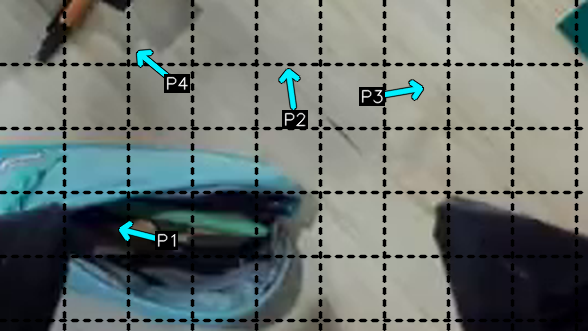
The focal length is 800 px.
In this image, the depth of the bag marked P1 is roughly 47.6 centimetres.
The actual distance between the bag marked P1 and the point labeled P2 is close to 16.0 centimetres.
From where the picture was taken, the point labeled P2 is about 54.8 centimetres away.
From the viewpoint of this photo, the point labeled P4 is 56.3 centimetres away.
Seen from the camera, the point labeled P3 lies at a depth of 53.6 centimetres.
